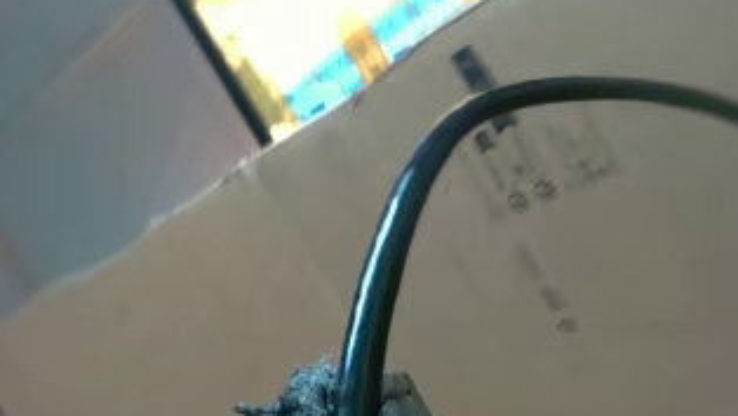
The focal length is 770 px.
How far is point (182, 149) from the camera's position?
2.791 m

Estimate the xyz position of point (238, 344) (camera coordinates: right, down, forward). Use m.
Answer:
(-0.128, 0.132, 0.766)

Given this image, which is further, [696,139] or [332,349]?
[332,349]

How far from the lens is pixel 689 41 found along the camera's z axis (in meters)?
0.446

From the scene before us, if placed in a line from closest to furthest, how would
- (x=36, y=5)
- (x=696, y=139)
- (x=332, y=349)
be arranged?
(x=696, y=139) < (x=332, y=349) < (x=36, y=5)

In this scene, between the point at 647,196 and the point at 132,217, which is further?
the point at 132,217

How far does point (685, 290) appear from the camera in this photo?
0.514 metres

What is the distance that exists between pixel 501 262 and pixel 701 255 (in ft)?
0.462

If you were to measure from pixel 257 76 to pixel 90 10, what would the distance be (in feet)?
2.228

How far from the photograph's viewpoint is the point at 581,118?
1.632 feet

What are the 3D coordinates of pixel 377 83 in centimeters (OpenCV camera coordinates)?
(0.6, -9.4, 56.5)

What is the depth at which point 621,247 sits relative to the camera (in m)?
0.524

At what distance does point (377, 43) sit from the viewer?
8.129 ft

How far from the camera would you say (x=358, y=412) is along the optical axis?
0.081m

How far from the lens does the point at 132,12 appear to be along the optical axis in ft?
8.760

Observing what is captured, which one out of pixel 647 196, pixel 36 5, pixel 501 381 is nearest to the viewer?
pixel 647 196

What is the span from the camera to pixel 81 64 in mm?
2874

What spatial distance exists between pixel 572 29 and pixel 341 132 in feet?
0.658

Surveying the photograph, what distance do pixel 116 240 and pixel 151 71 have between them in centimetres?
78.4

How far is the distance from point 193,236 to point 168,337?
0.472 feet

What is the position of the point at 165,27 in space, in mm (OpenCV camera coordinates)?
(-713, -636, 2627)

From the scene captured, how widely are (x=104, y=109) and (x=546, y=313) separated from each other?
8.647ft

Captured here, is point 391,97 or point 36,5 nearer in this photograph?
point 391,97
